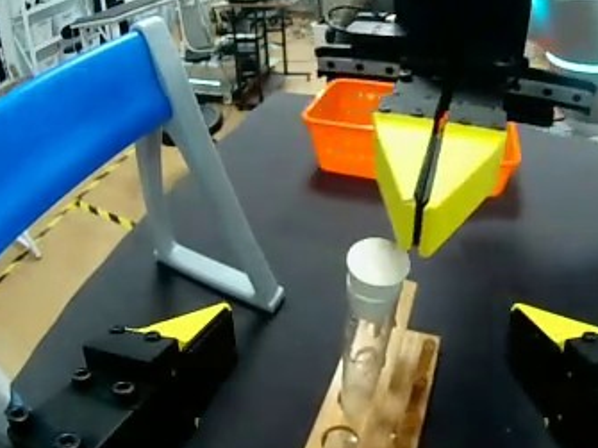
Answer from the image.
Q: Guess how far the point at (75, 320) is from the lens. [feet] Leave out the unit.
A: 1.2
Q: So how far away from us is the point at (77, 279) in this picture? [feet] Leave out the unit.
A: 4.8
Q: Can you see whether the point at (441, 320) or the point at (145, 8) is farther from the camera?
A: point at (145, 8)
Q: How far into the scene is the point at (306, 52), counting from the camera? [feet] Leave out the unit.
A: 11.1
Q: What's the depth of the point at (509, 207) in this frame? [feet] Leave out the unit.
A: 1.5
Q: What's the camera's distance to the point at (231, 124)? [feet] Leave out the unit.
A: 7.6
